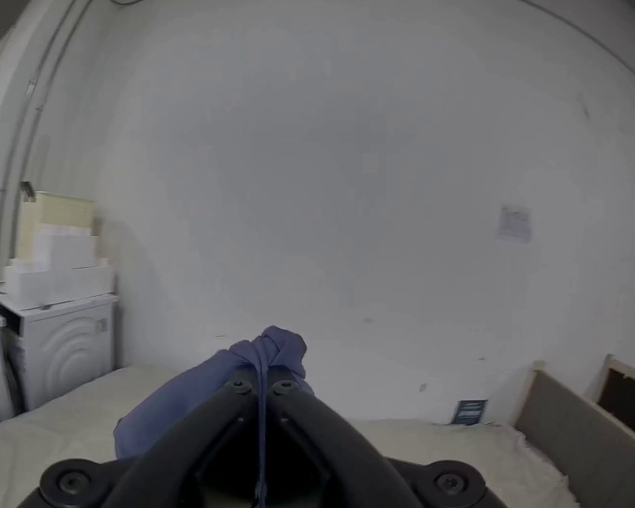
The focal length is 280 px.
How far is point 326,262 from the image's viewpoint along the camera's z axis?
117.1 cm

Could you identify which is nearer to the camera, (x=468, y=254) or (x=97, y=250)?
(x=468, y=254)

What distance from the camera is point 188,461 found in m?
0.049

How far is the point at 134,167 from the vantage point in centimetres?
124.7

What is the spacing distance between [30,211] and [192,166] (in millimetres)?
869

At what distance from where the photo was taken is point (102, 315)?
1038 mm

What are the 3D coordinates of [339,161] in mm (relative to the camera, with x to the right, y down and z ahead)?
(106, -397, 1160)

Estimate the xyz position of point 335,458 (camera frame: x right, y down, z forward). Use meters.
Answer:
(0.007, 0.050, 0.057)

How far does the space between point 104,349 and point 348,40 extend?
80.00 inches

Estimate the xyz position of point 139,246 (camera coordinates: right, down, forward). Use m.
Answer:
(-0.932, -0.037, 1.245)

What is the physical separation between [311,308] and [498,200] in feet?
3.242

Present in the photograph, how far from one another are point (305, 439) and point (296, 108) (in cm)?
132.6

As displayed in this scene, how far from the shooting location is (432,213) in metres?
1.134

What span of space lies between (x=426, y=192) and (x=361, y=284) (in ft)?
1.586

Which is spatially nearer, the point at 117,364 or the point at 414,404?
the point at 414,404

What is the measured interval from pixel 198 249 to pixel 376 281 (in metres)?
0.823

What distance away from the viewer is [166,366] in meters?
1.186

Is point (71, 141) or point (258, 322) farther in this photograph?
point (71, 141)

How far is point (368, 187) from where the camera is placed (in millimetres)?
1152

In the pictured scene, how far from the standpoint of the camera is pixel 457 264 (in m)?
1.129

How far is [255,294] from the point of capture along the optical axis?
1196 mm
